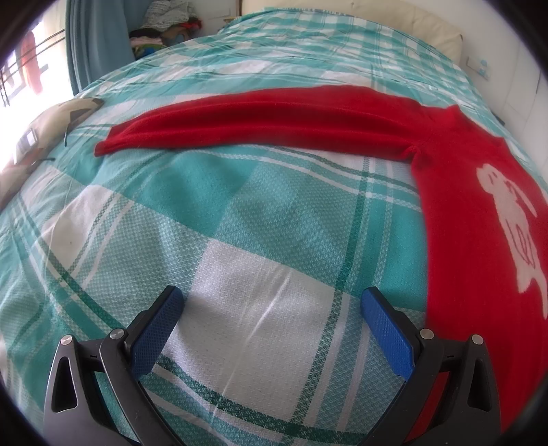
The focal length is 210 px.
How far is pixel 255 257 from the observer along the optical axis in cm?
10.6

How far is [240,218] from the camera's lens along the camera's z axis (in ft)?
0.392

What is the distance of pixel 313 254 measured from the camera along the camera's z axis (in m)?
0.110

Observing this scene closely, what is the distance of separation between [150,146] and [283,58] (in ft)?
1.147

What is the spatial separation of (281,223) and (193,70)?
394 millimetres

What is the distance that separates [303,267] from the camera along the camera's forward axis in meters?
0.105

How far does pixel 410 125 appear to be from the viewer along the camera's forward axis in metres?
0.176

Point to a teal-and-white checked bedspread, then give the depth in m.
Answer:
(240, 241), 0.111 m

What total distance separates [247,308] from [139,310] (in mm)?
58

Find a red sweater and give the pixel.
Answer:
[456, 191]

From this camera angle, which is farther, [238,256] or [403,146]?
[403,146]

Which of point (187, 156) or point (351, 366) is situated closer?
point (351, 366)

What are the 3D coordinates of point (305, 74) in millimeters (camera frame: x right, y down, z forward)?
(50, -227, 250)

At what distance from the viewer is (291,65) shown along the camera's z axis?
0.926 ft

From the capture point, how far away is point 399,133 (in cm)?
16.6

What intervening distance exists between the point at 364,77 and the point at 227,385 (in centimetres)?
41.5

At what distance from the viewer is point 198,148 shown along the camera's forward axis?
0.543 ft

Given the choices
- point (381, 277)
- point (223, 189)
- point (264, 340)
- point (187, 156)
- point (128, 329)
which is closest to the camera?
point (128, 329)

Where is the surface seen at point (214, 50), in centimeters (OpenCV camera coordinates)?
(-17.3, -54.1, 46.1)

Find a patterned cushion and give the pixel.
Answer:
(45, 127)
